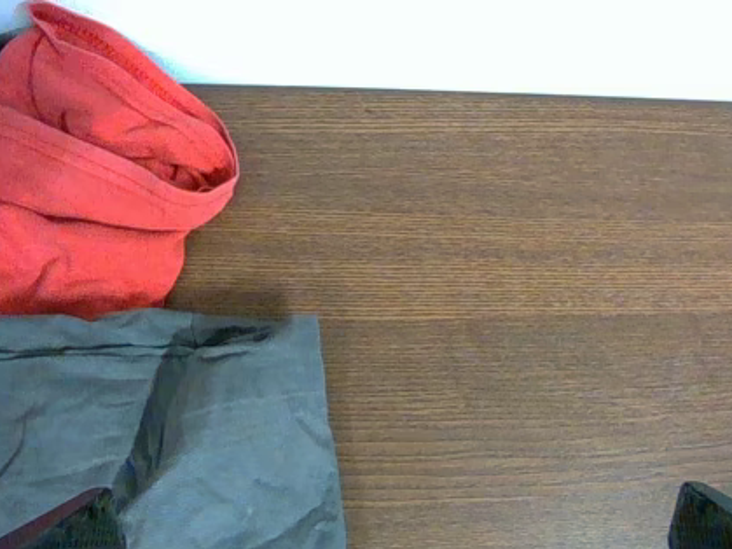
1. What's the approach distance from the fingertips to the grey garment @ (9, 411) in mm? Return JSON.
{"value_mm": 142}
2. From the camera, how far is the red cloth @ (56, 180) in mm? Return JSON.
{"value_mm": 290}
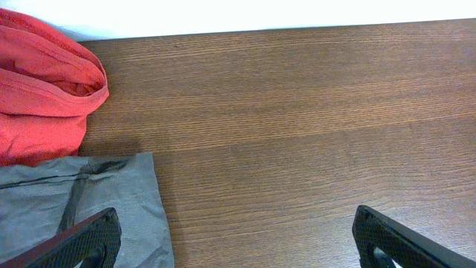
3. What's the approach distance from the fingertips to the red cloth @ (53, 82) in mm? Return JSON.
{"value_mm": 184}
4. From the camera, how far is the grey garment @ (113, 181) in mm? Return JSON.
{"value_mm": 230}
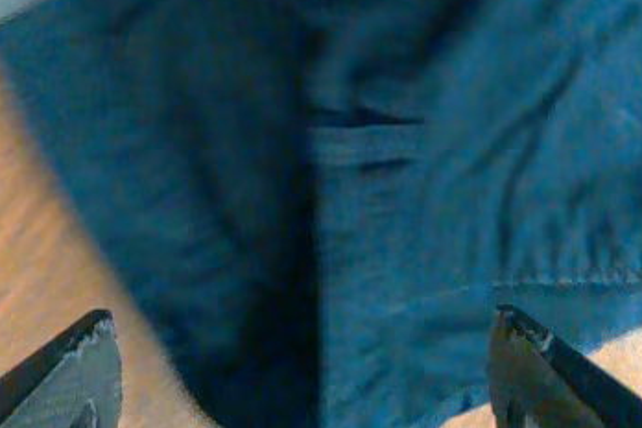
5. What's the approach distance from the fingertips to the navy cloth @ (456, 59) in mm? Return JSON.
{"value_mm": 135}
